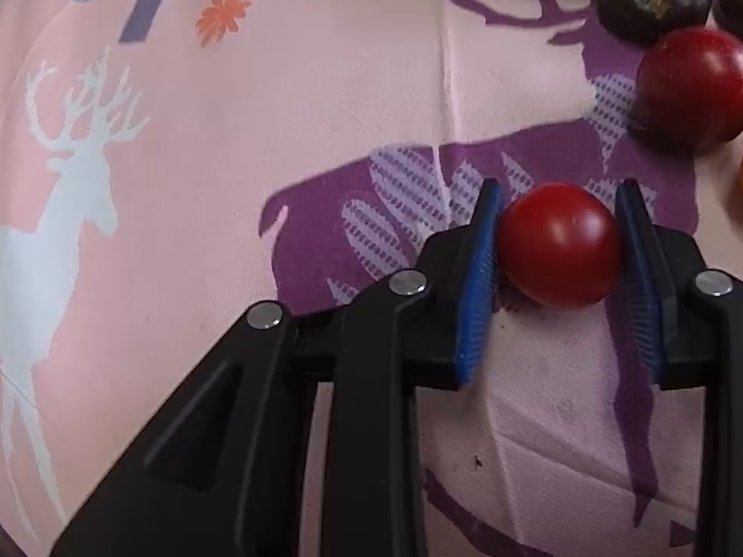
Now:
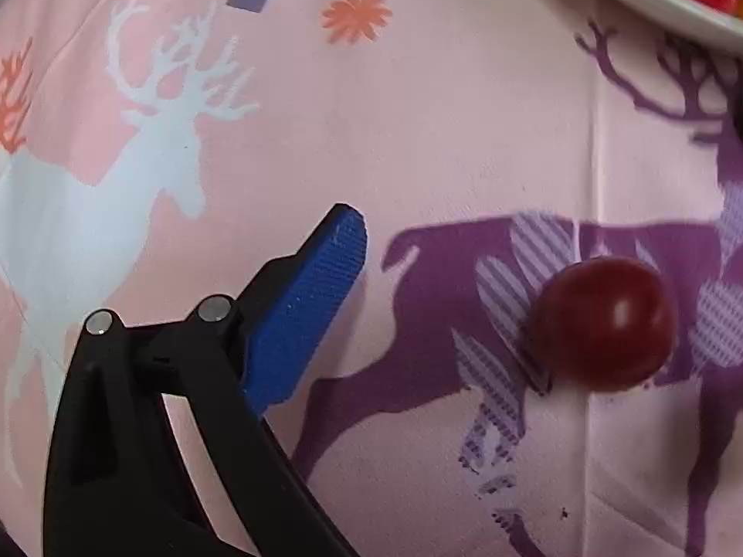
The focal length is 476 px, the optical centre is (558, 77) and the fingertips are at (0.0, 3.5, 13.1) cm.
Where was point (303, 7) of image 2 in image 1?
[179, 24]
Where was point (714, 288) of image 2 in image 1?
[600, 186]
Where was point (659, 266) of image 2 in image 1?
[531, 173]
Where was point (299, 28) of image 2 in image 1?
[178, 42]
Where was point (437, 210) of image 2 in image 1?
[302, 168]
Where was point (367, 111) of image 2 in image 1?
[236, 95]
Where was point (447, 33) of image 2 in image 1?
[301, 6]
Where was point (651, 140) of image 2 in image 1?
[507, 52]
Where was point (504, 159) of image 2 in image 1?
[360, 104]
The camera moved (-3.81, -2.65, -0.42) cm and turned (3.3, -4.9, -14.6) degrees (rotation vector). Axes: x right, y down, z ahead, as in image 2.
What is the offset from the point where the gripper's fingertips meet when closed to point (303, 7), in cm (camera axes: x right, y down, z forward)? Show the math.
Match in image 1: (179, 24)
Lens distortion: too large to triangulate
Depth ≈ 19.4 cm
Right of the camera ≈ -11.7 cm
Down from the camera ≈ -3.2 cm
From the fingertips = (right, down, depth) - fingertips = (-11.7, -3.2, 19.4) - (0.0, 3.5, 13.1) = (-11.7, -6.7, 6.3) cm
Would the fingertips close on that exact spot? no
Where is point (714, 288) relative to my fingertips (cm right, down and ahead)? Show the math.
Match in image 1: (600, 186)
Lens distortion: too large to triangulate
Depth ≈ 14.3 cm
Right of the camera ≈ 5.3 cm
Down from the camera ≈ 7.1 cm
From the fingertips = (right, down, depth) - fingertips = (5.3, 7.1, 14.3) - (0.0, 3.5, 13.1) = (5.3, 3.6, 1.2) cm
Would the fingertips close on that exact spot? no
